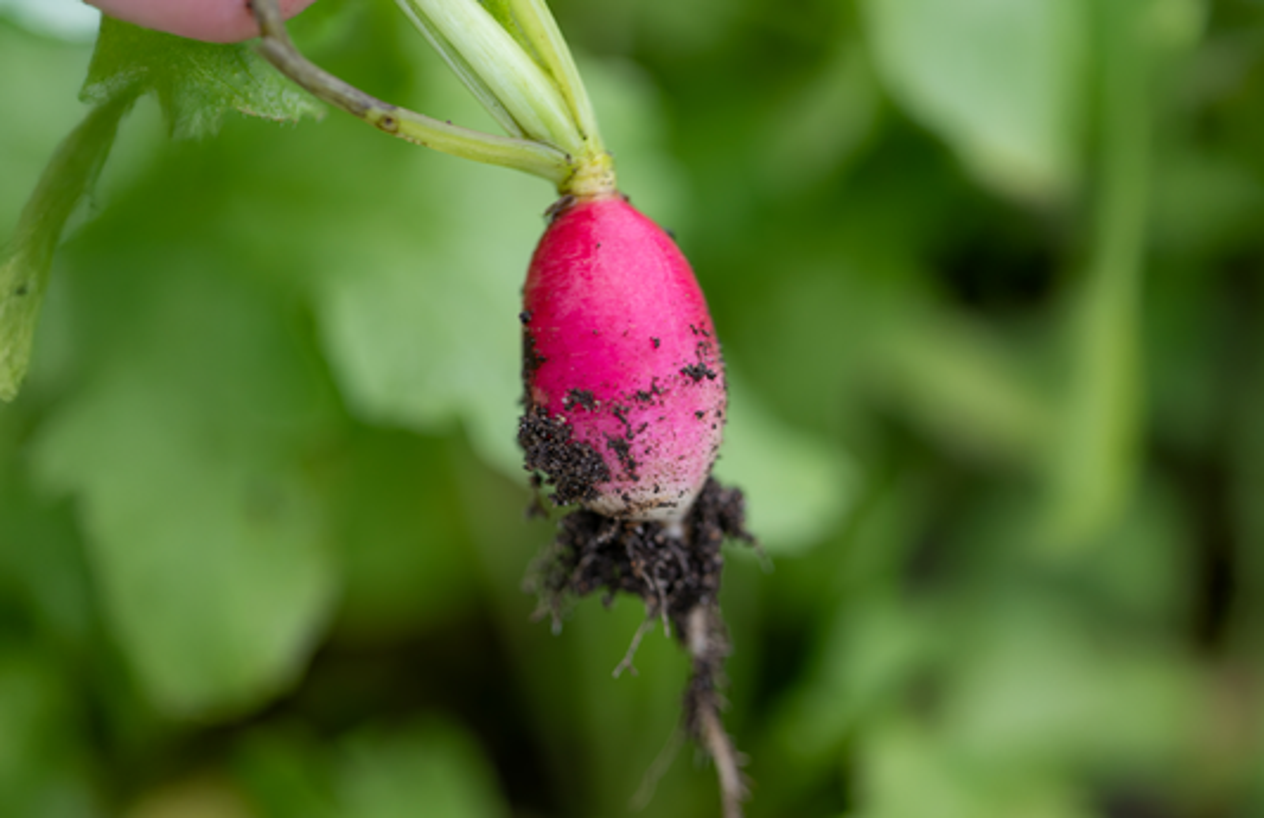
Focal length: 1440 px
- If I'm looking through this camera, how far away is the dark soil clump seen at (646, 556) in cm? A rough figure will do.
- 16 cm
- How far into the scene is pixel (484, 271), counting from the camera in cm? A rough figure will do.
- 24 cm
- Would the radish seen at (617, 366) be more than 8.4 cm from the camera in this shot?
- yep
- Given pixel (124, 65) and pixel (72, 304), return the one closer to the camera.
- pixel (124, 65)
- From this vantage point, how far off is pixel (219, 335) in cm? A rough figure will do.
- 24 cm
